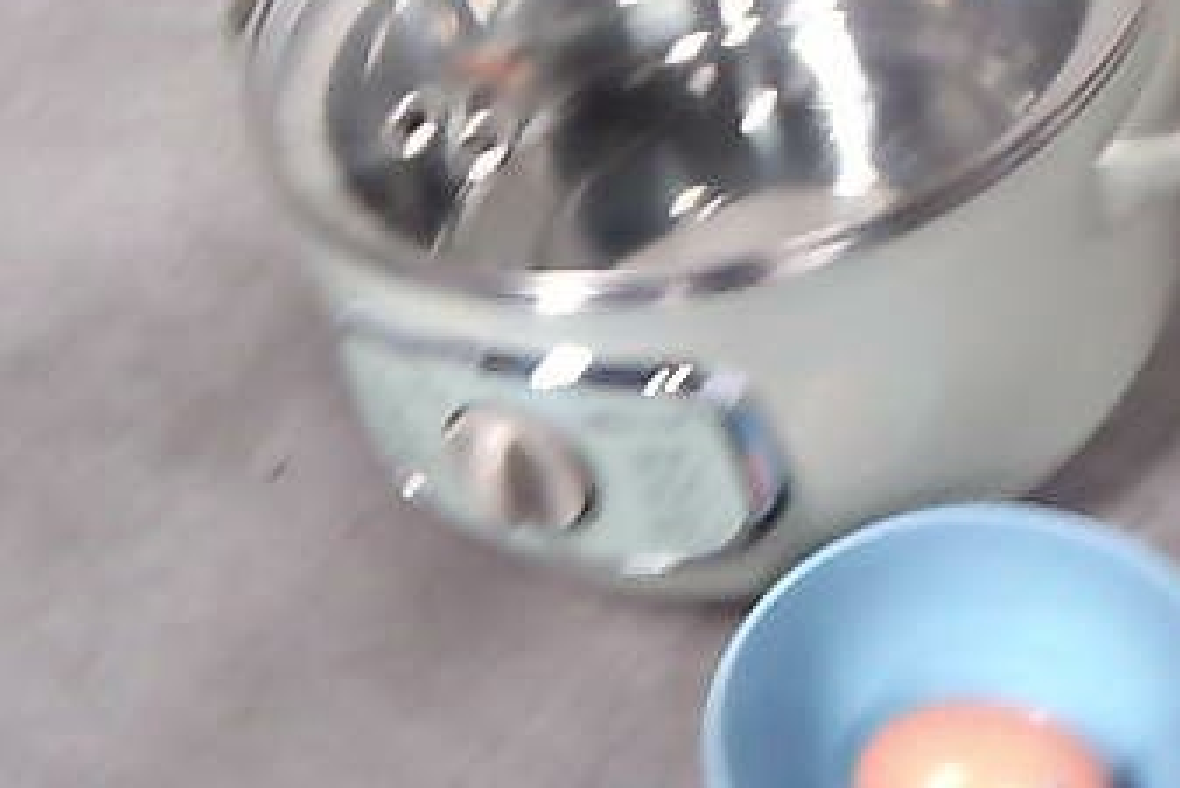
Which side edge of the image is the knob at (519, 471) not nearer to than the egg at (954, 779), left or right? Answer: right
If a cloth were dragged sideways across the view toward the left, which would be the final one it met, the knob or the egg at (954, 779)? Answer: the knob
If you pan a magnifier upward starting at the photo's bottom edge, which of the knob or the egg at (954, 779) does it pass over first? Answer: the egg
